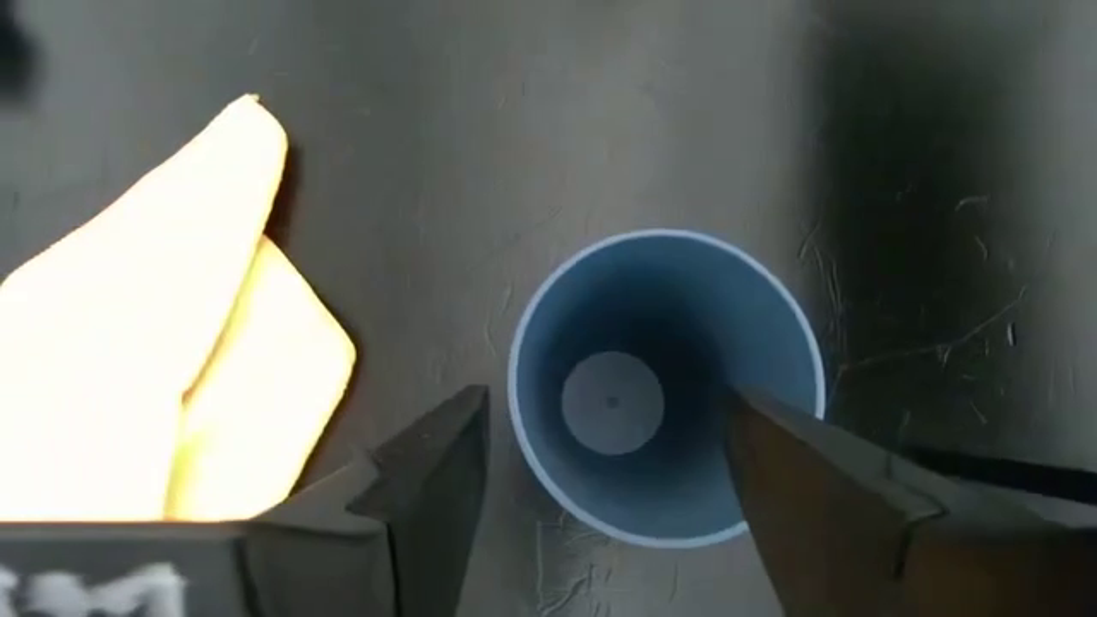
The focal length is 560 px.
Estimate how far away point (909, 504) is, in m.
0.060
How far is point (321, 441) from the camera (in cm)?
26.5
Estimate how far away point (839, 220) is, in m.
0.294
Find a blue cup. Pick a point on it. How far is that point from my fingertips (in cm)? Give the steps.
Where the fingertips would meet: at (605, 405), depth ≈ 10.9 cm
Blue cup: at (660, 323), depth ≈ 22.5 cm
Ahead = object depth - fingertip depth = 22.5 - 10.9 = 11.6 cm
Right of the fingertips ≈ 3.4 cm
Down from the fingertips ≈ -1.3 cm
Distance = √(ahead² + right² + down²) = √(11.6² + 3.4² + (-1.3)²) = 12.2 cm
